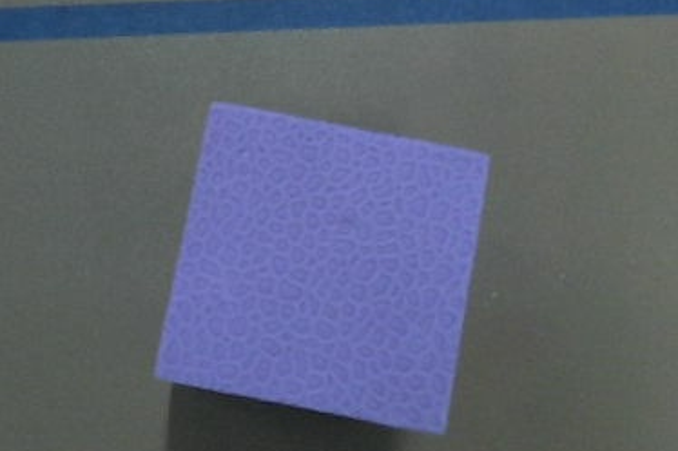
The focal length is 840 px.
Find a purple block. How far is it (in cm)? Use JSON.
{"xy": [319, 299], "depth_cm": 17.6}
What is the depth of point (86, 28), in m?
0.245
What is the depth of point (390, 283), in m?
0.177
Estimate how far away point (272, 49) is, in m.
0.244
